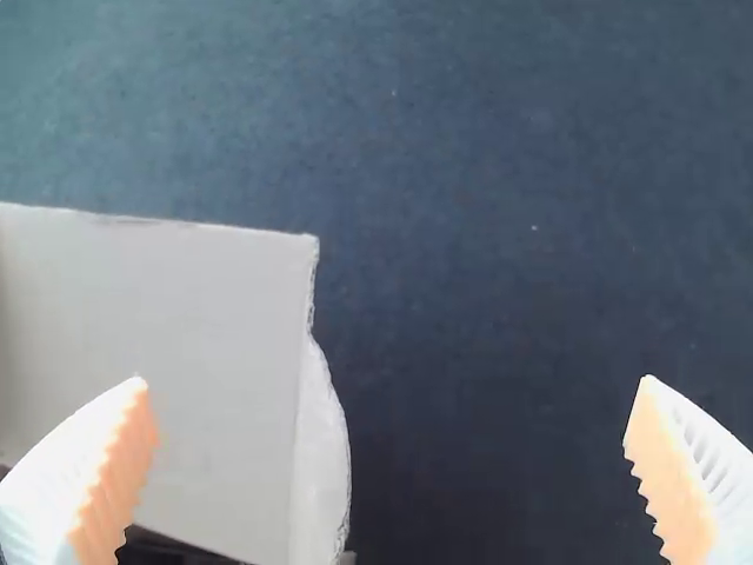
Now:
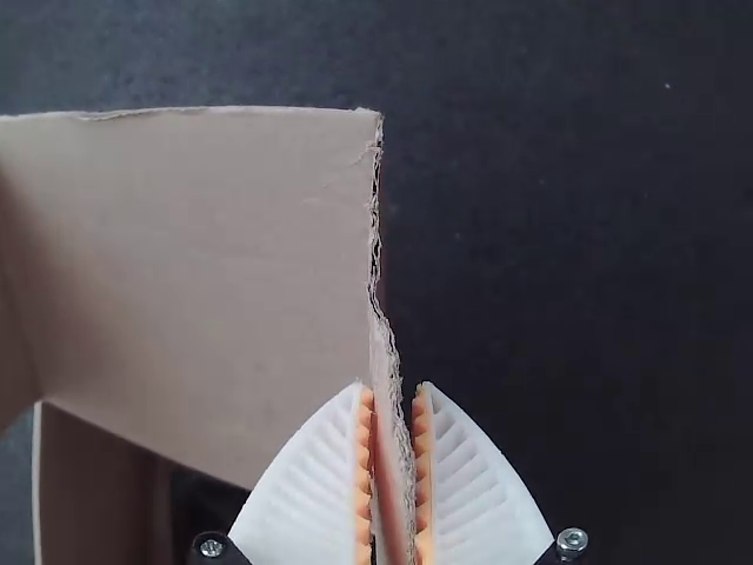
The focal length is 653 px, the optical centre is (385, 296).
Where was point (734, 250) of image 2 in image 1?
[585, 364]
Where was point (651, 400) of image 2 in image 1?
[510, 489]
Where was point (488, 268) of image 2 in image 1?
[370, 382]
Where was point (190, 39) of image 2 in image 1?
[124, 164]
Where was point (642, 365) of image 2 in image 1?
[502, 460]
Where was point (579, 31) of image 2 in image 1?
[460, 181]
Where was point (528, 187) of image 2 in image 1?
[406, 315]
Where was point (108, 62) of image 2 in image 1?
[50, 174]
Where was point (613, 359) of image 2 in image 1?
[476, 456]
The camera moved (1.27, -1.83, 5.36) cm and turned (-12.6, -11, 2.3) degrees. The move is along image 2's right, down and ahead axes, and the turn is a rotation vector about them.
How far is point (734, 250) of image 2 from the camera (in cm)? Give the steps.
In image 1: (585, 364)
Lens distortion: too large to triangulate
Depth ≈ 24.0 cm
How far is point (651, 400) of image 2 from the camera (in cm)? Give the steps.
In image 1: (510, 489)
Lens distortion: too large to triangulate
Depth ≈ 24.8 cm
